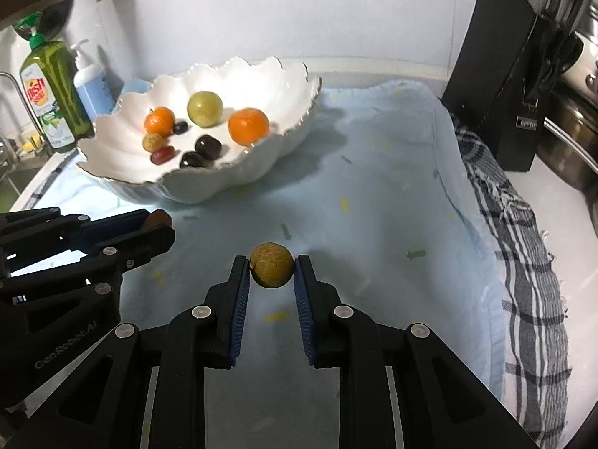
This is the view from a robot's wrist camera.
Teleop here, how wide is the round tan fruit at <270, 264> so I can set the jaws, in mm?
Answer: 21
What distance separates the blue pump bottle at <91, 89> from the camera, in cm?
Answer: 34.6
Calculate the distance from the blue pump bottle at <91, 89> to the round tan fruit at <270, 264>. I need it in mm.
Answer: 449
